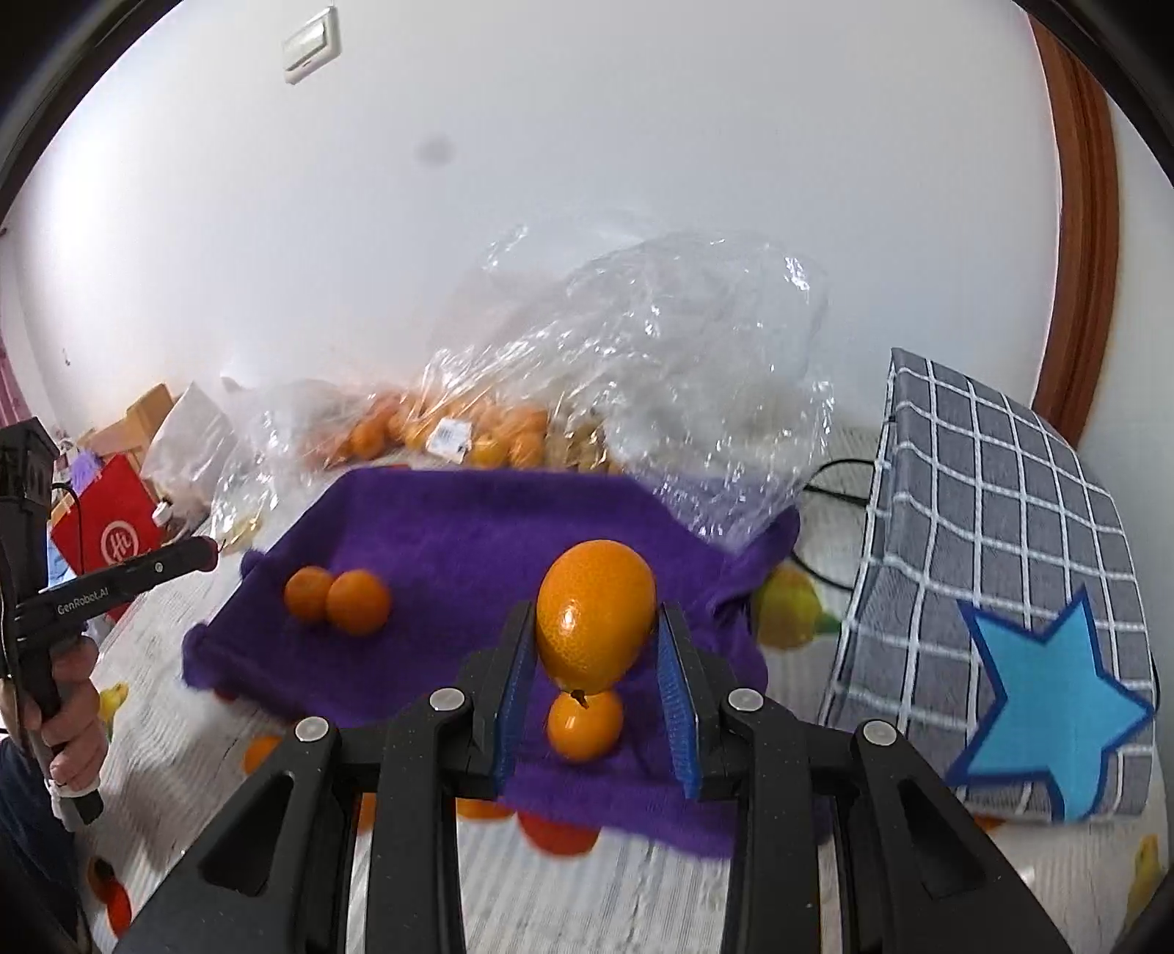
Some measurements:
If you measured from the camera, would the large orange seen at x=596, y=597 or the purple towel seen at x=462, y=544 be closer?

The large orange.

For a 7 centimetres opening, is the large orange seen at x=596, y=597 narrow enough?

Yes.

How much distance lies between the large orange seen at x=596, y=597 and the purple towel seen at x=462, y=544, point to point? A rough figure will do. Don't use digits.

Twenty-three centimetres.

